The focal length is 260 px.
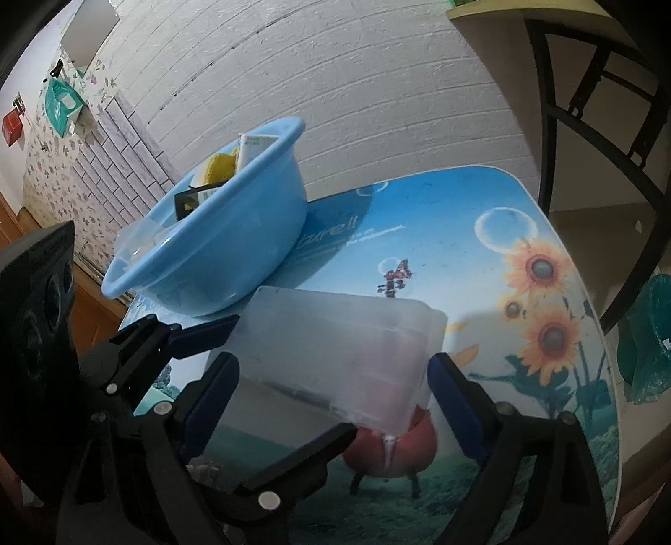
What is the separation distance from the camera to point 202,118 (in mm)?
552

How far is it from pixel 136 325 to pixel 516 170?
86.4cm

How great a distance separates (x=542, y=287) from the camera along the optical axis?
0.370 ft

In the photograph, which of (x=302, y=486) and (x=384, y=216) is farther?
(x=384, y=216)

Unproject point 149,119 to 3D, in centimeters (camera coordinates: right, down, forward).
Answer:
(-57.9, -51.5, 53.1)

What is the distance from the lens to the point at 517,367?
0.316 ft

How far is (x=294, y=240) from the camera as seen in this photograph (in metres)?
0.218

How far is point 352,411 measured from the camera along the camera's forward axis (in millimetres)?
93

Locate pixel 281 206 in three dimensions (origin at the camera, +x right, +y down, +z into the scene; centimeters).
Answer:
(-3.9, -5.8, 19.0)

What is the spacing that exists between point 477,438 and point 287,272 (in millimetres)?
186

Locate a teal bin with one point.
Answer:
(646, 335)

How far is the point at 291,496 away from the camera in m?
0.064

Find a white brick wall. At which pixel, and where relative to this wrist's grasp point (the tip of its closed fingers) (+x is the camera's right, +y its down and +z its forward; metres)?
(335, 84), offset (0.006, -0.507, 0.348)

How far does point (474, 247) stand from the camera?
0.152 meters

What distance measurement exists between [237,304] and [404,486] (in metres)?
0.186

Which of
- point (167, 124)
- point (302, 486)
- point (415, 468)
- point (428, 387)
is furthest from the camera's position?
point (167, 124)

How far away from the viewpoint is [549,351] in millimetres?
92

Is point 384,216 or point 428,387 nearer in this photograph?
point 428,387

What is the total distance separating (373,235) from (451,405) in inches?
5.75
